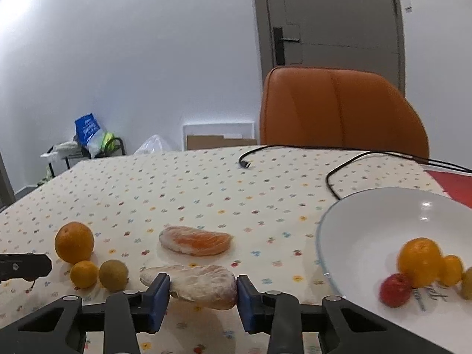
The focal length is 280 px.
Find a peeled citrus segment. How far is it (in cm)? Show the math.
Pixel: (187, 240)
Endpoints: (159, 236), (228, 247)
Size in pixels = sqrt((228 - 159)^2 + (247 - 236)^2) = 70 px
Physical size: about 6.6 cm
Depth = focal length * physical size / size in pixels = 280 * 6.6 / 70 = 26.4 cm
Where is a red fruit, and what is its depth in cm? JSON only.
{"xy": [396, 289], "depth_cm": 15.2}
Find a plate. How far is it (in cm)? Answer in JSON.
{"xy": [363, 231], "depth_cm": 22.0}
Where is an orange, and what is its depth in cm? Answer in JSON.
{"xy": [75, 240], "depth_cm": 24.2}
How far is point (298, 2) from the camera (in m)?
1.172
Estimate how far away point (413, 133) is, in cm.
53.5
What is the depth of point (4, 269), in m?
0.146
